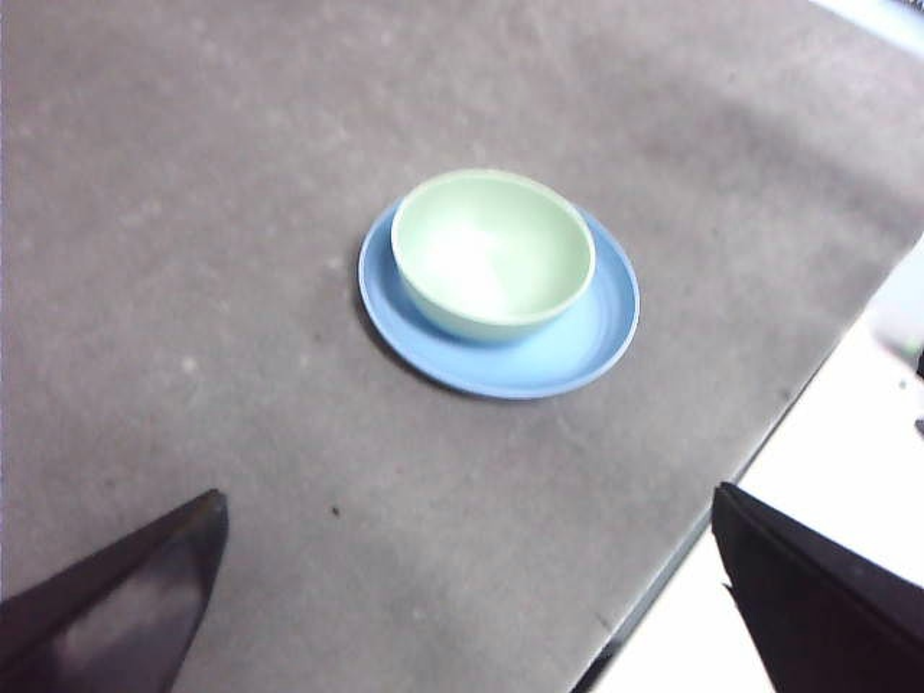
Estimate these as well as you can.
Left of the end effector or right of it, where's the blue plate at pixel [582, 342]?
right
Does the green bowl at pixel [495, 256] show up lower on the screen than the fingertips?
no
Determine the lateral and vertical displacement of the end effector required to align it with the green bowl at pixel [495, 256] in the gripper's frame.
1.7 cm right and 4.0 cm down
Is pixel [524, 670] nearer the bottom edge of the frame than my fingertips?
yes
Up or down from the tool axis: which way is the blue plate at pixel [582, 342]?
down
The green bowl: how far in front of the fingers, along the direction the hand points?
roughly 39.3 cm
